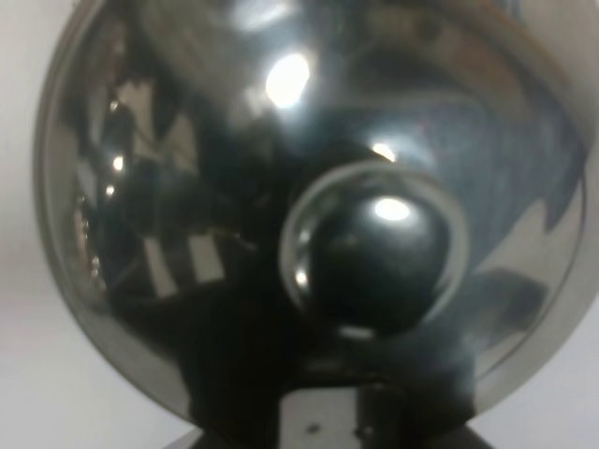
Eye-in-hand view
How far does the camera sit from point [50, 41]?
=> about 0.184 meters
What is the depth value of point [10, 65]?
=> about 0.186 meters
